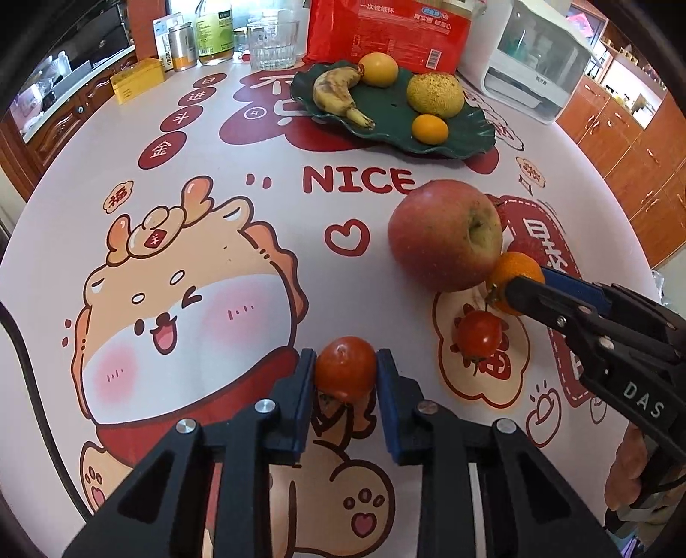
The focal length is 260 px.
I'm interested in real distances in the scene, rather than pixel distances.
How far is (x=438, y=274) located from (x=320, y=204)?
0.310 feet

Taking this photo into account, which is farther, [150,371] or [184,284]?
[184,284]

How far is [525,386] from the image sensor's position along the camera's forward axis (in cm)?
13.5

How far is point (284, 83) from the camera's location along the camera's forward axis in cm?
26.0

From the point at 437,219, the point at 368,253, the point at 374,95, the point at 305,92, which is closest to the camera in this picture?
the point at 437,219

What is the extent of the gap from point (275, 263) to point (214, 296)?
4.0cm

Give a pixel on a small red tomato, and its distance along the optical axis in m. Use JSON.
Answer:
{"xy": [345, 369], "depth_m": 0.106}

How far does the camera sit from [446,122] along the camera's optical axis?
0.239 m

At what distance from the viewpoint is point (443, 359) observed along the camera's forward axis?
0.137m

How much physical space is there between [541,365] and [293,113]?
0.314m

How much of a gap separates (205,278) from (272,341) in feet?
0.184

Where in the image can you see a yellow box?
(136, 80)

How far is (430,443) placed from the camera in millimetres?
63

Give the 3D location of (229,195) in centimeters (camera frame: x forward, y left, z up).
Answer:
(16.8, 8.0, 6.8)

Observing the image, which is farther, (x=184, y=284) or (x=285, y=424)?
(x=184, y=284)

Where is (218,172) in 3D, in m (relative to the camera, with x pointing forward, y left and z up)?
(0.177, 0.096, 0.093)

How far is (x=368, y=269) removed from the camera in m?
0.155

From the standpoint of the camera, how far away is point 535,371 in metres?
0.140

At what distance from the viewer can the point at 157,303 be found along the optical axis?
5.12 inches
